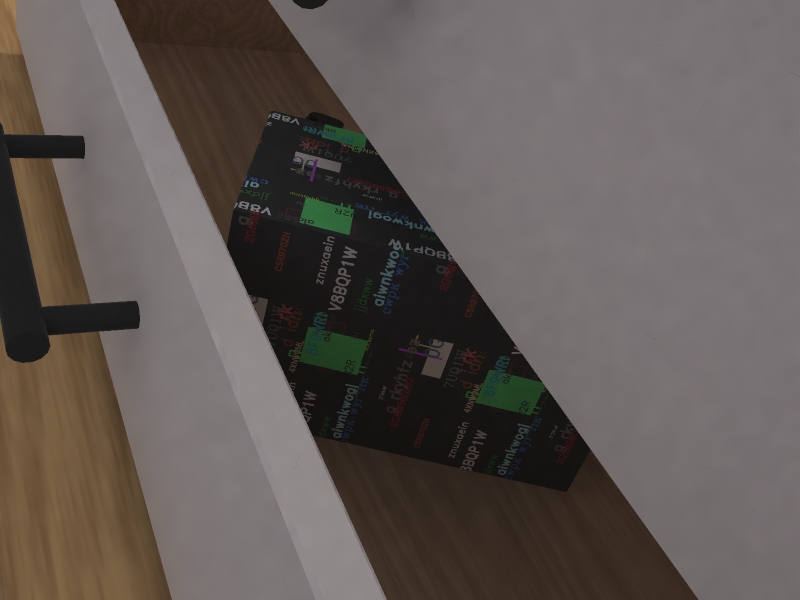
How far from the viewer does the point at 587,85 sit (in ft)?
0.564

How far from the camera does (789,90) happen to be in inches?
5.24

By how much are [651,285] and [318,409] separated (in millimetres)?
156

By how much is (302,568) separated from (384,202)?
14.0 centimetres

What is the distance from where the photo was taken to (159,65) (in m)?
0.480

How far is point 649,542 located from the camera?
30.5 cm

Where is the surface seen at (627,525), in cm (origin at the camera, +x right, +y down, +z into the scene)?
(7.6, 7.6, 30.8)

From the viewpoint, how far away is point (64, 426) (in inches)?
11.61

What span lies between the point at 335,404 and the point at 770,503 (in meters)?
0.171

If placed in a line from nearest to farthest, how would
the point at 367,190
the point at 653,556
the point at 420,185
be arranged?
the point at 420,185 → the point at 367,190 → the point at 653,556

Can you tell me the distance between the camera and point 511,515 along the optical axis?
0.298m

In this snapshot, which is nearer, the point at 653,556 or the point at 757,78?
the point at 757,78

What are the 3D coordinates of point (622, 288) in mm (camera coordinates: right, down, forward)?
(40, -2, 167)

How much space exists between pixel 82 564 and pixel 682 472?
177 mm

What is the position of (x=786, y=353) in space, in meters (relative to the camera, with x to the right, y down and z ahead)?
(0.057, 0.008, 0.136)

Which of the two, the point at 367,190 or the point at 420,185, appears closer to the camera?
the point at 420,185

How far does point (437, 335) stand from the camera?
27.4 cm

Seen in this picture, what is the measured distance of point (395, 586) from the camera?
26.5cm

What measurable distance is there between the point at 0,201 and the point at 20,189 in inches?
4.66

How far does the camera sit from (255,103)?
1.557 ft

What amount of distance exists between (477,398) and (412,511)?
0.134ft

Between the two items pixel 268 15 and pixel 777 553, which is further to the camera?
pixel 268 15

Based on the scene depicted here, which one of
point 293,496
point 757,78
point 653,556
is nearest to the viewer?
point 757,78
